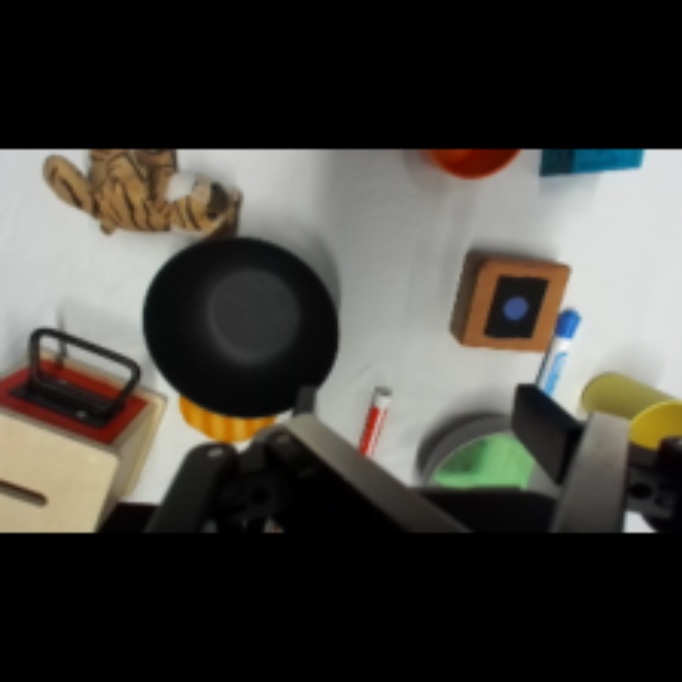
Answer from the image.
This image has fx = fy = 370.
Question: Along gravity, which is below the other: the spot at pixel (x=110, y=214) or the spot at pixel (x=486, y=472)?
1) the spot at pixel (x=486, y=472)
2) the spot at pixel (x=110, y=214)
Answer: 1) the spot at pixel (x=486, y=472)

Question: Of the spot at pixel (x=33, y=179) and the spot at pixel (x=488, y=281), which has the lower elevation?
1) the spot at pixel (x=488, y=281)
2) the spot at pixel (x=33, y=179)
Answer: 2) the spot at pixel (x=33, y=179)

